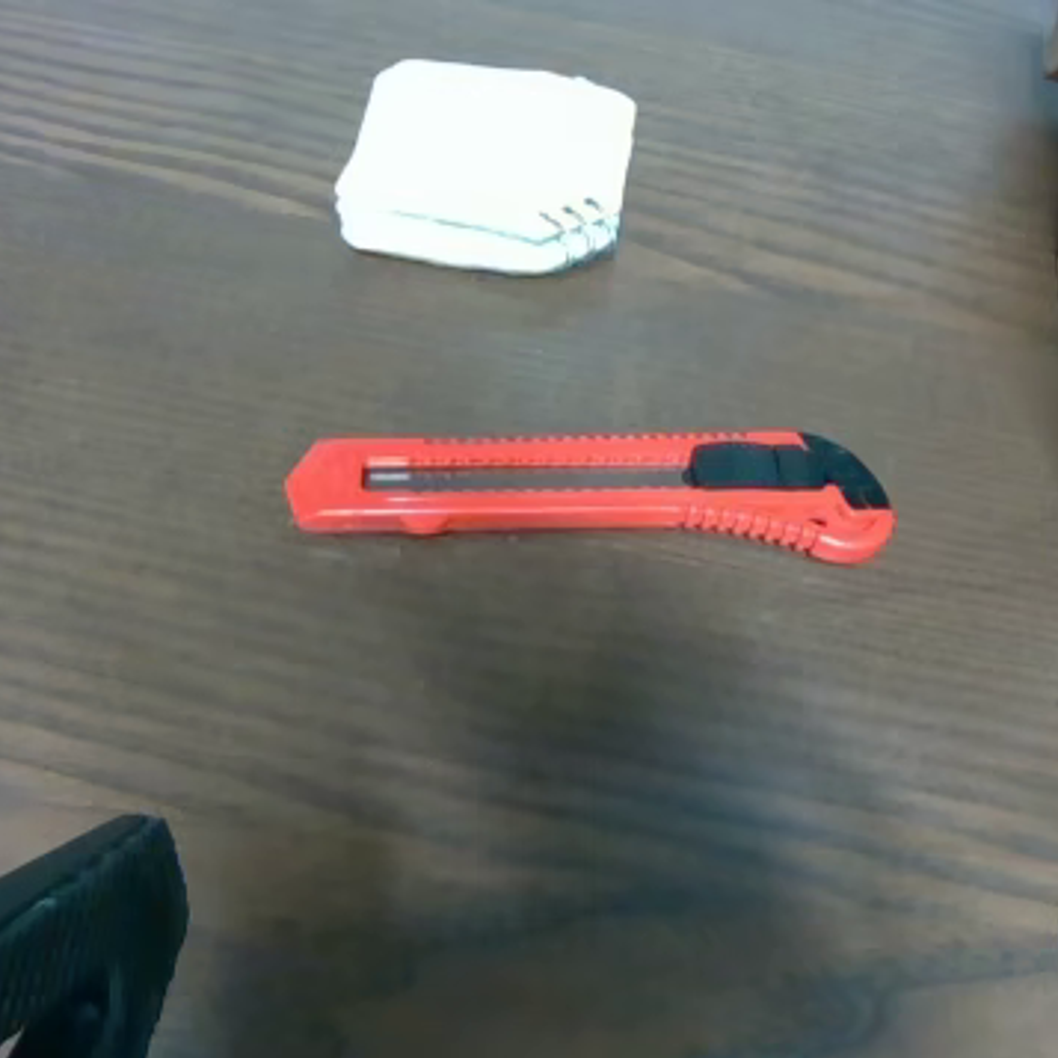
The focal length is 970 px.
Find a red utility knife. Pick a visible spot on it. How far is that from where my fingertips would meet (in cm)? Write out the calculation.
Where the fingertips would meet: pixel (614, 876), depth ≈ 9.5 cm
Red utility knife: pixel (774, 487), depth ≈ 24.0 cm
Forward = object depth - fingertip depth = 24.0 - 9.5 = 14.5 cm
Right of the fingertips ≈ 3.8 cm
Down from the fingertips ≈ -4.6 cm
Distance = sqrt(forward^2 + right^2 + down^2) = sqrt(14.5^2 + 3.8^2 + (-4.6)^2) = 15.7 cm
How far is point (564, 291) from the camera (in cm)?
28.5
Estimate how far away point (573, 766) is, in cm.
20.5
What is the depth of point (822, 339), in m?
0.289
